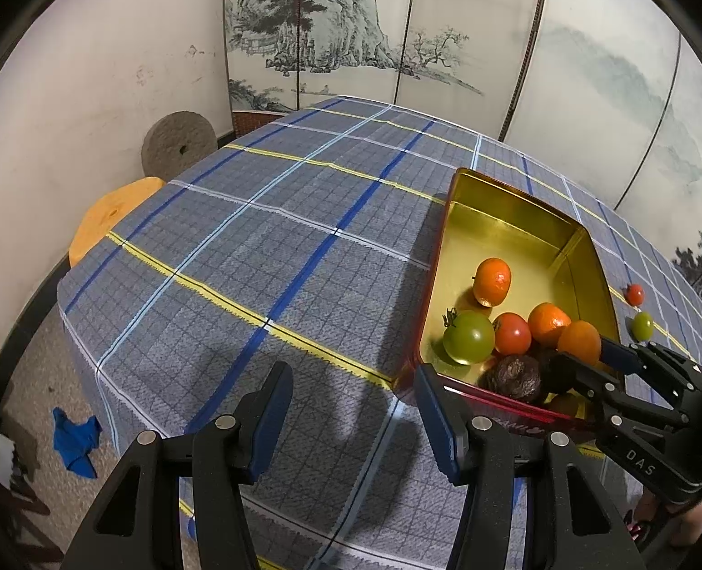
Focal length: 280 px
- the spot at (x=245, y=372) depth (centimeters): 16.6
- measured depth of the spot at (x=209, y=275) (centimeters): 21.1
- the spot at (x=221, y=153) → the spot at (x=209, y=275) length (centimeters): 24.0
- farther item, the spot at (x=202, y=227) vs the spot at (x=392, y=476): spot at (x=202, y=227)
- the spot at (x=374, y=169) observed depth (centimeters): 33.1
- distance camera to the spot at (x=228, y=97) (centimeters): 128.7
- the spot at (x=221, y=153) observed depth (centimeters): 34.5
